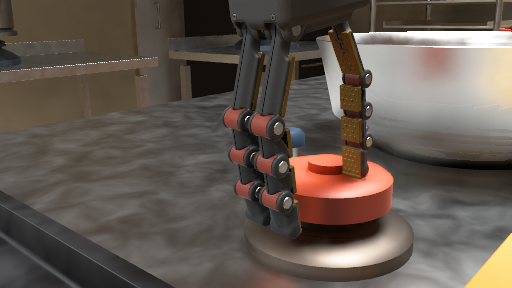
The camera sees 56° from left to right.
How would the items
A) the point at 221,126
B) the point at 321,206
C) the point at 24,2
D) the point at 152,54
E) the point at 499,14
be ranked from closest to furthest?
the point at 321,206, the point at 221,126, the point at 499,14, the point at 24,2, the point at 152,54

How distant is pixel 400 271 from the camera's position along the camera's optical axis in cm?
38.2

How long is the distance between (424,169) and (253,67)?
0.395 meters

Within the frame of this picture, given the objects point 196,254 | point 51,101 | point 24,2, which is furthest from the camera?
point 51,101

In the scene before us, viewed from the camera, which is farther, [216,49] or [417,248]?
[216,49]

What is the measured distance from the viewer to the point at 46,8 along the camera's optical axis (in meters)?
4.341

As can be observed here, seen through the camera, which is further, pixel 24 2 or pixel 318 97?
pixel 24 2

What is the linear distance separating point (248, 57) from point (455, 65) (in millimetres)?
313

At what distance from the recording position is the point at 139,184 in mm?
587

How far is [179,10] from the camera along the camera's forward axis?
17.342 feet

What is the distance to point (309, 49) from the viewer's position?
10.344ft

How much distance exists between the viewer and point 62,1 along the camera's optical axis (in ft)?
14.562

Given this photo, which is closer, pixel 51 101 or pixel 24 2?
pixel 24 2

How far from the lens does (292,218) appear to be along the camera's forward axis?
12.70 inches

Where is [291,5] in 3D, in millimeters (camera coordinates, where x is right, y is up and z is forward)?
(20, 79, 277)

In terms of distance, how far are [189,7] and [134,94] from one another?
1116 mm

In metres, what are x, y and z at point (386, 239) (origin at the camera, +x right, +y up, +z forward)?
(0.106, -0.078, 0.394)

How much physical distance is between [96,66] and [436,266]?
7.634 feet

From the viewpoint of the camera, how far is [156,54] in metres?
5.155

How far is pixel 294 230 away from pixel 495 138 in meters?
0.340

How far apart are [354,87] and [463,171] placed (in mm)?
320

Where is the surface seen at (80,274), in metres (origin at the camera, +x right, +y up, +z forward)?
(-0.127, -0.095, 0.352)

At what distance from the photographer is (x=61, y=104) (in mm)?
4591
